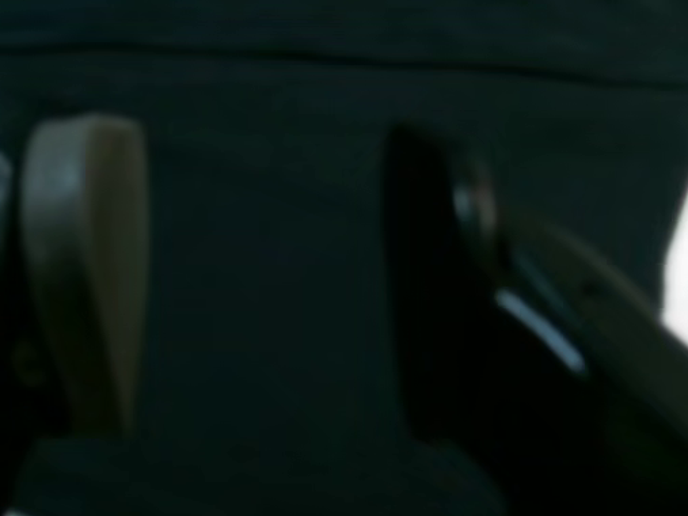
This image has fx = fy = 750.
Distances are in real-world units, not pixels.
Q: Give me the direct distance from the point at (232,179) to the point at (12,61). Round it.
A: Approx. 7 centimetres.
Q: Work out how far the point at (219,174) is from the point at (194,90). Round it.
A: Approx. 3 centimetres.
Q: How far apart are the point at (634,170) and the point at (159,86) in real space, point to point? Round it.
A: Approx. 15 centimetres.
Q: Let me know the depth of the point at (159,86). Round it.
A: Approx. 21 centimetres.
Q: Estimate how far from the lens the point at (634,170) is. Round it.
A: Approx. 24 centimetres.
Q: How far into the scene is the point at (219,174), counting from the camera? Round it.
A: Approx. 21 centimetres.
